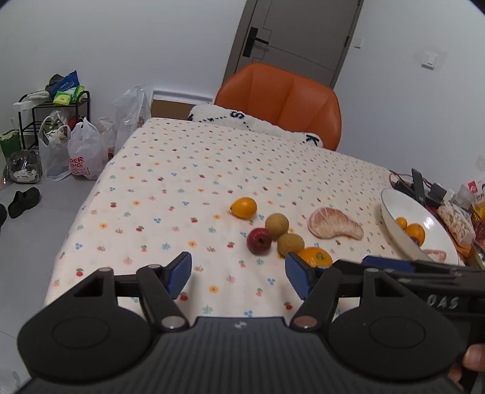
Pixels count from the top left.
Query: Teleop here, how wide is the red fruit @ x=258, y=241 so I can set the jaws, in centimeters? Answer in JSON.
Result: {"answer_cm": 2.4}
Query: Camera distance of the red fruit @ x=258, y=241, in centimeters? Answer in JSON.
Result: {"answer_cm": 20.6}
